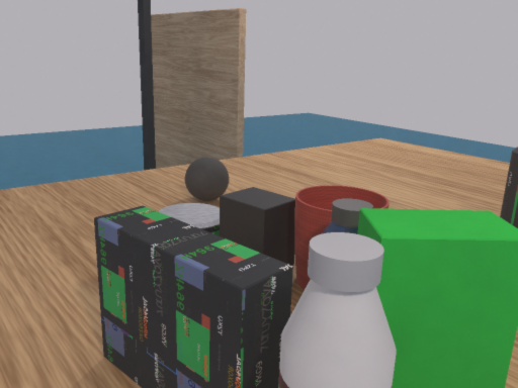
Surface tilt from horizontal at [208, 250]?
0 degrees

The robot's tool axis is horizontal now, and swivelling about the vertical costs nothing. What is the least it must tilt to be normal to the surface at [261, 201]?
90 degrees

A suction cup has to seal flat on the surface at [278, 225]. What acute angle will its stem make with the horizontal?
0 degrees

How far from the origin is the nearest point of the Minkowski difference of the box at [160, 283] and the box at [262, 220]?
5.4 in

